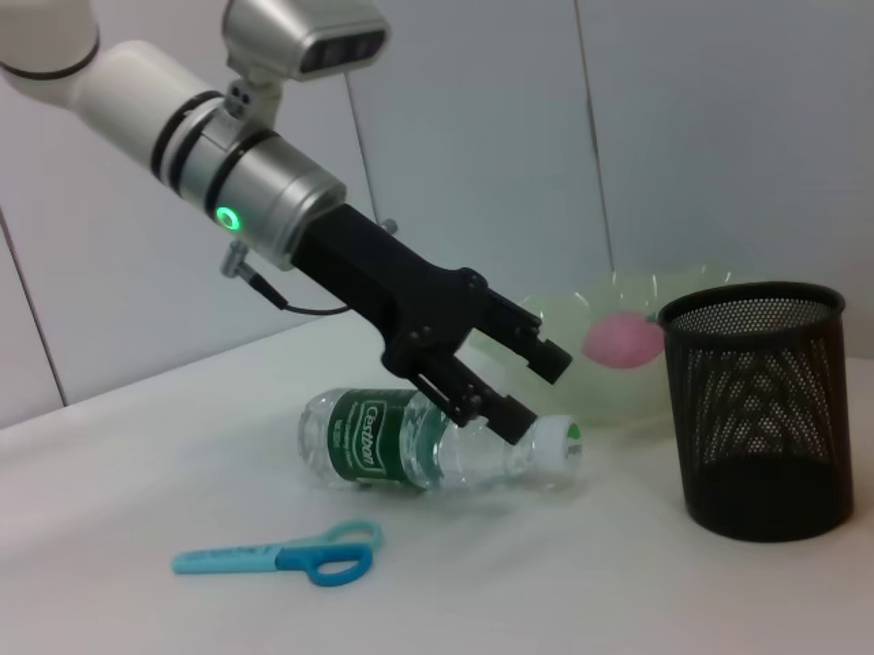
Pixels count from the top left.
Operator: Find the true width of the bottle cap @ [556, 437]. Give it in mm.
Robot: 28mm
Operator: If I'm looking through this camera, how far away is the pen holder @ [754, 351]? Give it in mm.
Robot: 362mm
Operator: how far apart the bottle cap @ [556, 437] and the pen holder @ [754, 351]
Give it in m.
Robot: 0.130m
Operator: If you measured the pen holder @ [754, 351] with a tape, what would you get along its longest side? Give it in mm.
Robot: 129mm
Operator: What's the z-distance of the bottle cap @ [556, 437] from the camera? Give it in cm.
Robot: 45.7cm
